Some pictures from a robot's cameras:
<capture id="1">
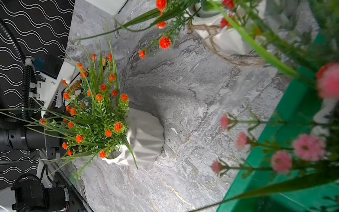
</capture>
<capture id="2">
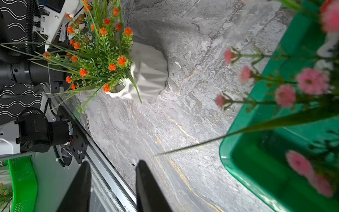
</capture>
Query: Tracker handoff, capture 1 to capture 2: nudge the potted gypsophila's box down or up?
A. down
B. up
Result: B
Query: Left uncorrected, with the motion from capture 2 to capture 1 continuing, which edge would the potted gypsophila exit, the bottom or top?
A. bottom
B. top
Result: A
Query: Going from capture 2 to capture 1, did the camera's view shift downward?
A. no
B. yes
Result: A
